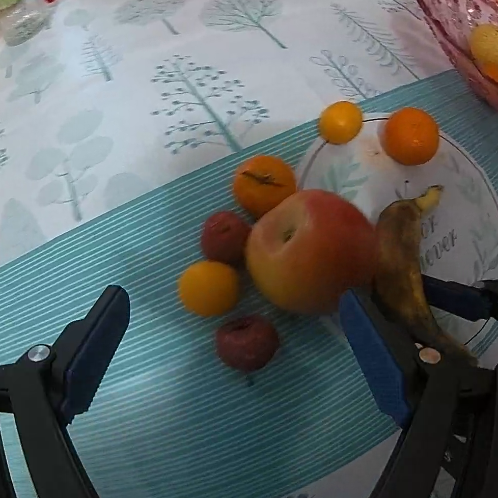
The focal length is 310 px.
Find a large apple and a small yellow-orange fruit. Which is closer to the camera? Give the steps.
Large apple: pixel (309, 250), depth: about 13.7 cm
Small yellow-orange fruit: pixel (208, 288), depth: about 16.2 cm
Depths: 13.7 < 16.2
Answer: large apple
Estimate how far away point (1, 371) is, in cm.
6.1
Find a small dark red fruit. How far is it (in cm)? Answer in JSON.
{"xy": [247, 341], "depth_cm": 15.1}
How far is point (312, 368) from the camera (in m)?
0.167
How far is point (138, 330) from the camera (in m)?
0.179
